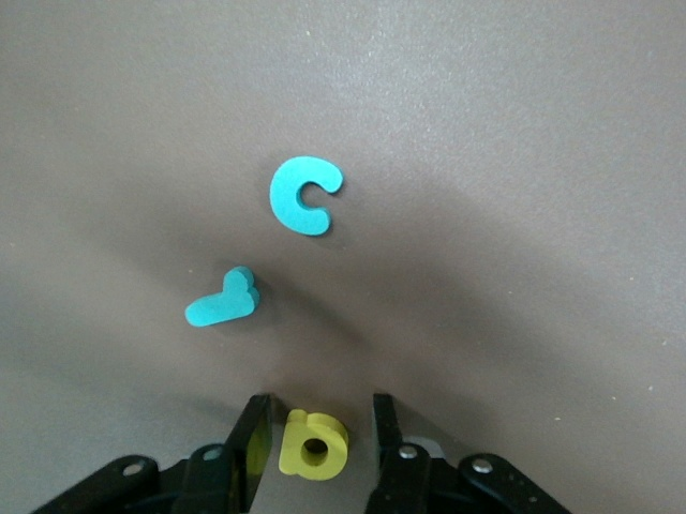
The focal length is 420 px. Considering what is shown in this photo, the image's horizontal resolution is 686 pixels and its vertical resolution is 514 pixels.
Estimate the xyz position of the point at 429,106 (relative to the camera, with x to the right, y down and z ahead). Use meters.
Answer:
(0.026, -0.048, 0.129)

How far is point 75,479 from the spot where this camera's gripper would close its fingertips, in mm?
107

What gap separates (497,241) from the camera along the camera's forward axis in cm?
13.7

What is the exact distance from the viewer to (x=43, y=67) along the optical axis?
0.135m

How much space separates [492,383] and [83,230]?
15.6cm

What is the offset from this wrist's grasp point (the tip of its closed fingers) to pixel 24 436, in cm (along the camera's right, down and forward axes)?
(-12.2, 1.0, 0.5)

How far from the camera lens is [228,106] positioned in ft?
0.438

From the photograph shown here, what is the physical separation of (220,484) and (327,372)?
0.061m

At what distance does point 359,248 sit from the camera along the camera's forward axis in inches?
5.55

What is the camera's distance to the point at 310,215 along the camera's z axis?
5.22 inches

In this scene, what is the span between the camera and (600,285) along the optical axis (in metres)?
0.138

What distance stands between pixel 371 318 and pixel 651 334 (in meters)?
0.095

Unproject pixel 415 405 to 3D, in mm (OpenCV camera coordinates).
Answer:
(25, 53, 153)

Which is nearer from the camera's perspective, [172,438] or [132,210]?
[132,210]

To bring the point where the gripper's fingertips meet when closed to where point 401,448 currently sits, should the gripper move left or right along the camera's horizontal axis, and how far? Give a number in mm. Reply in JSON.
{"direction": "right", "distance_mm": 26}

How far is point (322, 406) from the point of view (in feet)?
0.512

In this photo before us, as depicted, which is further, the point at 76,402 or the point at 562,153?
the point at 76,402

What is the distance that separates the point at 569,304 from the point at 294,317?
0.095m

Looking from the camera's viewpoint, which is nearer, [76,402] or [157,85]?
[157,85]

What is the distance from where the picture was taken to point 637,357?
0.468 feet

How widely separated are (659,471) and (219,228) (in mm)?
182

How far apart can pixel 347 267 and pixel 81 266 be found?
0.097 metres

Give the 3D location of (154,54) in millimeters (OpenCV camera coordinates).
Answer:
(-61, -66, 131)

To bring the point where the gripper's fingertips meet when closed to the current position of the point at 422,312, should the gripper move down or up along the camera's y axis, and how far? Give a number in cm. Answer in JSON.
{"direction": "up", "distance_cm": 4.5}

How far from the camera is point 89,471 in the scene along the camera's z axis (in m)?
0.171
